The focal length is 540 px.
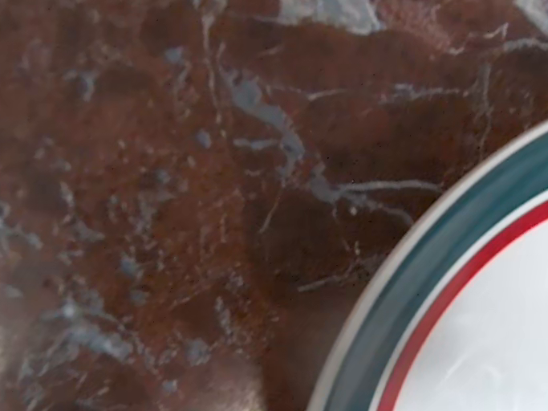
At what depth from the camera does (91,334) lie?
0.374 ft

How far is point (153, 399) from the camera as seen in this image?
11.8 cm

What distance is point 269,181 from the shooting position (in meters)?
0.116

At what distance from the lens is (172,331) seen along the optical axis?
0.117 metres

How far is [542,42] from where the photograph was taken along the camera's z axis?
12.2cm

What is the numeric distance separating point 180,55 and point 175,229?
31mm

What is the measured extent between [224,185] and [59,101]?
3.1 centimetres

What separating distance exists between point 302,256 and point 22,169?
2.14 inches

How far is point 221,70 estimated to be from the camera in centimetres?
11.1

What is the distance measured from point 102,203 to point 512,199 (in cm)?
8.3

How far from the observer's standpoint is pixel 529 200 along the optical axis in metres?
0.114

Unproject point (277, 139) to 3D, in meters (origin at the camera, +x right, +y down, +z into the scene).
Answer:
(0.002, -0.012, 0.115)

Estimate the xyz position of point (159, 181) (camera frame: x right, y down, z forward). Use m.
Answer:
(-0.021, -0.003, 0.112)

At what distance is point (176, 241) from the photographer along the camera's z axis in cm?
11.4

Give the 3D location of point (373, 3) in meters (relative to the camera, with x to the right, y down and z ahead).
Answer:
(0.021, -0.038, 0.114)

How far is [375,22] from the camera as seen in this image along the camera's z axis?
0.115 metres

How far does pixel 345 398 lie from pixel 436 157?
5.5cm
